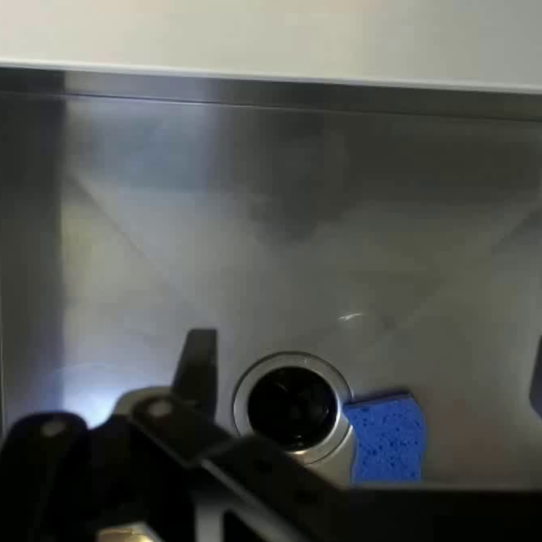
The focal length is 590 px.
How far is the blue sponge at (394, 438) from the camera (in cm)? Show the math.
Real span ≈ 6.5 cm
Edge pixels: (356, 443), (426, 435)
Span in the image = √((426 − 356)² + (443 − 435)²) = 70 px
Depth = focal length × real span ÷ span in the image = 590 × 6.5 ÷ 70 = 54.8 cm
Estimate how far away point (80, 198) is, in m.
0.53
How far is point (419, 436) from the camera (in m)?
0.56
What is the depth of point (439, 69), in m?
0.35
